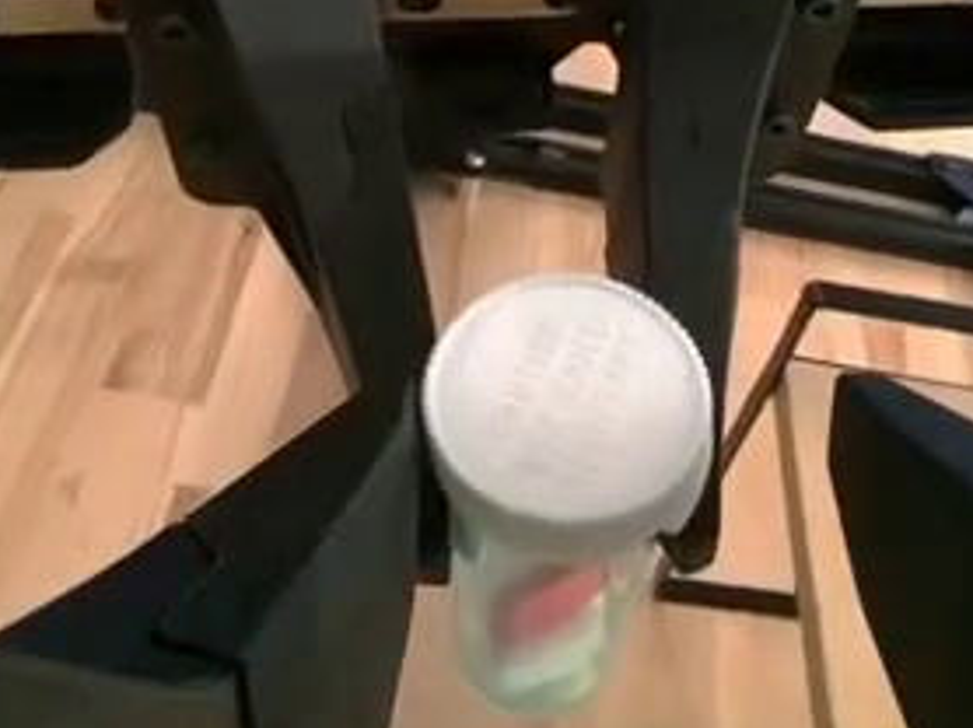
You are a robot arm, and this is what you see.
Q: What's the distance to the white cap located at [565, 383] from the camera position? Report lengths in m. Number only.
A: 0.099
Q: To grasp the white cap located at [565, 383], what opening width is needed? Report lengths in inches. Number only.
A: 1.0
